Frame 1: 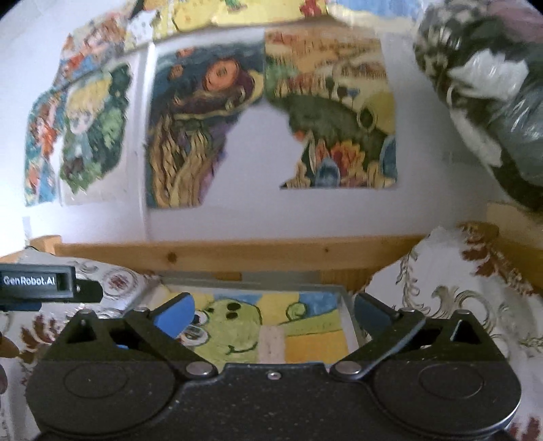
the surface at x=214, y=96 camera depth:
0.46 m
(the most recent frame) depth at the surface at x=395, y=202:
0.48 m
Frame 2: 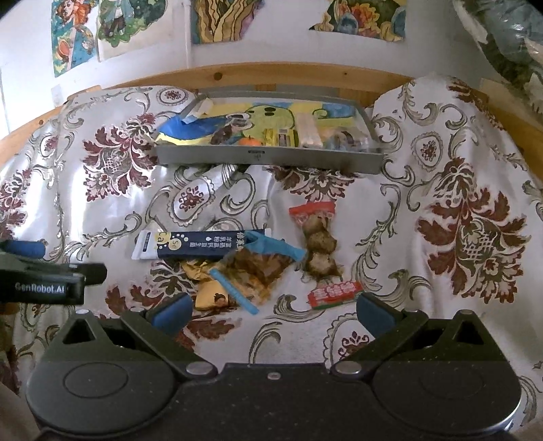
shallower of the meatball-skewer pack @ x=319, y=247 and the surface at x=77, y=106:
the meatball-skewer pack @ x=319, y=247
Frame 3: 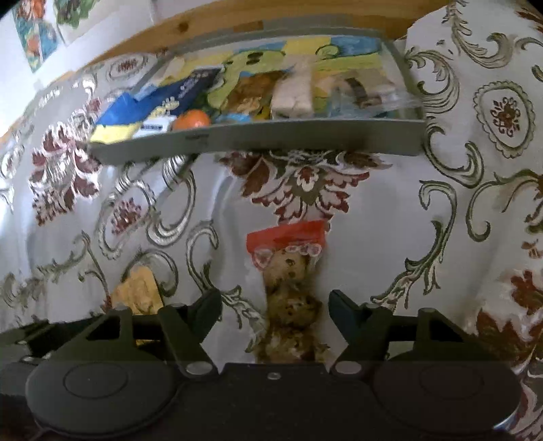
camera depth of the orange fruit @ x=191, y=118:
0.21 m
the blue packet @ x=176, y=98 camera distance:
0.25 m
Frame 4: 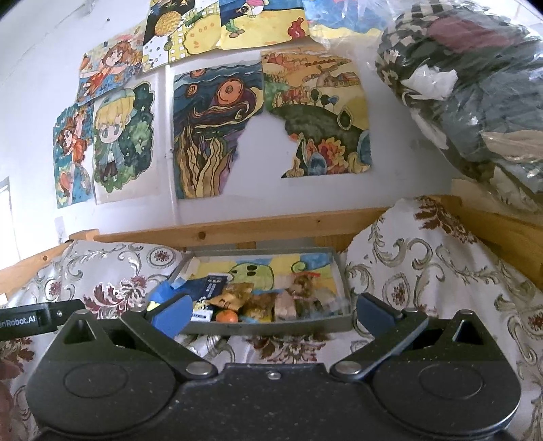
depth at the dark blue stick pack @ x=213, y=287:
0.50 m
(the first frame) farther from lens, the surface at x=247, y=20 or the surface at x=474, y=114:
the surface at x=247, y=20
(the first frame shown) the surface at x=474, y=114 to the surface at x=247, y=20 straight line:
0.50 m
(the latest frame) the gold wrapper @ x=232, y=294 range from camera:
0.46 m
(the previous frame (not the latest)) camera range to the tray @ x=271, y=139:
0.19 m
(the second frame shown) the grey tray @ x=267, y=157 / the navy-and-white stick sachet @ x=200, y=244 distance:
0.16 m
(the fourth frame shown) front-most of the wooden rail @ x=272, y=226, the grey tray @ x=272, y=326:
the grey tray
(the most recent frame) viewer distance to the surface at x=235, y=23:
0.54 m
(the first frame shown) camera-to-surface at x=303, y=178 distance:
0.49 m
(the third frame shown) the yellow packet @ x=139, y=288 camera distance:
0.20 m
